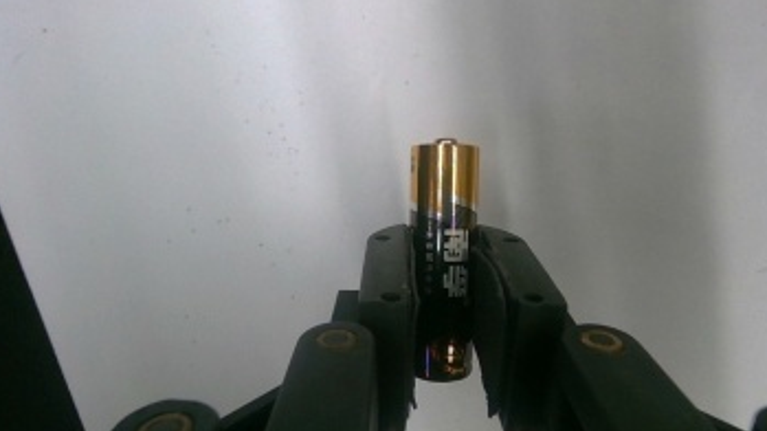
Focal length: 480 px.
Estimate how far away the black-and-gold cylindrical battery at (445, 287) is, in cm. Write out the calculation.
True size ≈ 4.8 cm
Edges: (445, 139), (445, 379)
Size in pixels = 379 - 139 = 240 px
Distance from the camera = focal length · true size / size in pixels = 480 · 4.8 / 240 = 9.6 cm
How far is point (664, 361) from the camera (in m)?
0.147
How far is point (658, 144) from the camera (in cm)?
13.5
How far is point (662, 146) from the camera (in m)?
0.135
